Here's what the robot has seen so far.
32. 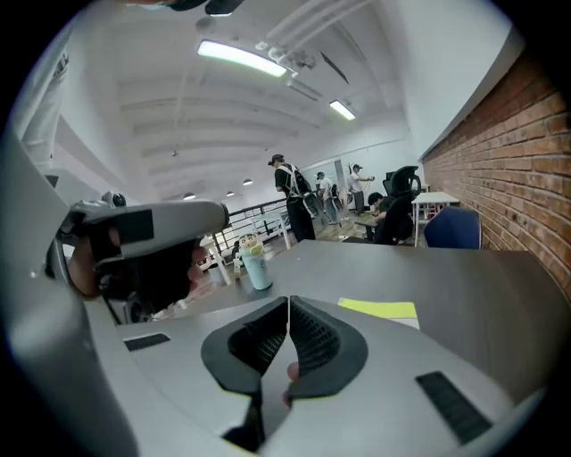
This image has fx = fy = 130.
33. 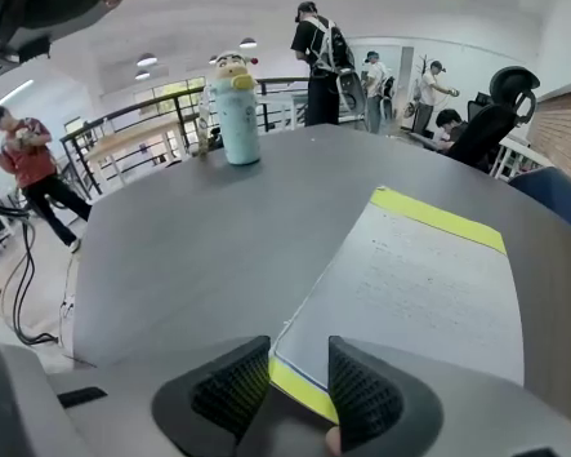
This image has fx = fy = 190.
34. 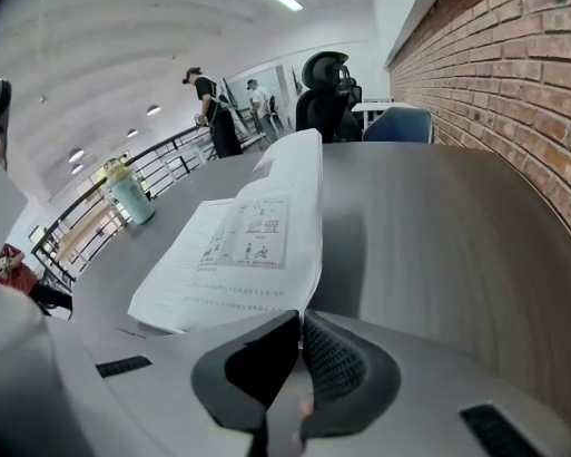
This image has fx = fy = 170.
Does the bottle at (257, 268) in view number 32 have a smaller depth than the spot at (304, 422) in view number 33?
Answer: No.
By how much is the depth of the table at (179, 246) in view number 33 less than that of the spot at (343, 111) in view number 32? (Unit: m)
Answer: 2.39
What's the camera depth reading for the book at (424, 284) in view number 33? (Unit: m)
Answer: 0.14
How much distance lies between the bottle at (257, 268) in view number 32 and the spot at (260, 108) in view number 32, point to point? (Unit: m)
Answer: 3.99
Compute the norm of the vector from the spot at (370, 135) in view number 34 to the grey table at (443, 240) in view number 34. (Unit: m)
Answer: 0.96
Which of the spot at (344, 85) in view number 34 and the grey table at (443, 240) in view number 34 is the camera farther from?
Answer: spot at (344, 85) in view number 34
